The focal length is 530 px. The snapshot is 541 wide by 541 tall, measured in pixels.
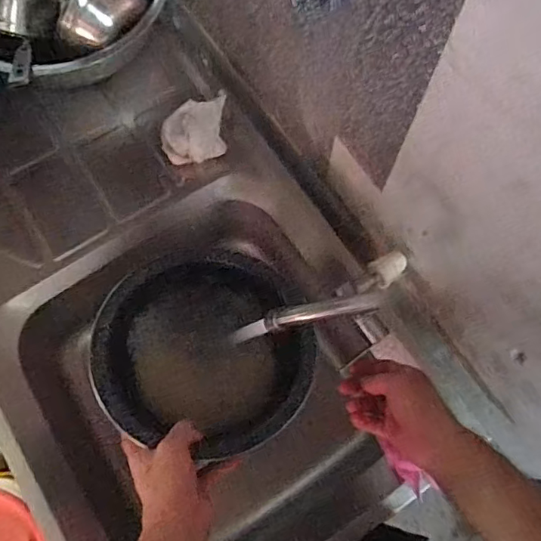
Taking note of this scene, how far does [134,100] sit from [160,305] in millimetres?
361

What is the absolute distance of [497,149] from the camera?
0.405 meters

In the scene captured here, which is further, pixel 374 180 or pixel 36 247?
pixel 36 247

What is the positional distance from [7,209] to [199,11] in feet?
1.384

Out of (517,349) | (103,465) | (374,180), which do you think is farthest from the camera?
(103,465)

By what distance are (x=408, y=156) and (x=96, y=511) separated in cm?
55.4

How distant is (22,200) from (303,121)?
1.375 feet

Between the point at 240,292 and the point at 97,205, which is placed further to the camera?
the point at 97,205

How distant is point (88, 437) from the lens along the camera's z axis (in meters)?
0.693

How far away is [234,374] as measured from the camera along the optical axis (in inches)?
25.61

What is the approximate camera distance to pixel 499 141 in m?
0.399

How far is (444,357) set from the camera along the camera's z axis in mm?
714

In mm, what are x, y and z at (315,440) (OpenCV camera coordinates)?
(69, 262, 814)

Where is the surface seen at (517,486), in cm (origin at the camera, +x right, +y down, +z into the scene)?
(21.5, 18.8, 45.9)

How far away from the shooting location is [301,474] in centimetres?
81.0

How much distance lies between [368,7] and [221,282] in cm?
35.1

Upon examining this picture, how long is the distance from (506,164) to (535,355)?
21.9cm

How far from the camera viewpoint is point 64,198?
0.764m

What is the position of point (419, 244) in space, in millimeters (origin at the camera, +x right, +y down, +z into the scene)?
(171, -30, 602)

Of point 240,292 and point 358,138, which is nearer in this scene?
point 358,138

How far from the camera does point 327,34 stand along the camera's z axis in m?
0.536

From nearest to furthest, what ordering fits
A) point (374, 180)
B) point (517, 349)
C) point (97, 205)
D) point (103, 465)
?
point (517, 349), point (374, 180), point (103, 465), point (97, 205)

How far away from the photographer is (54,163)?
77.8cm
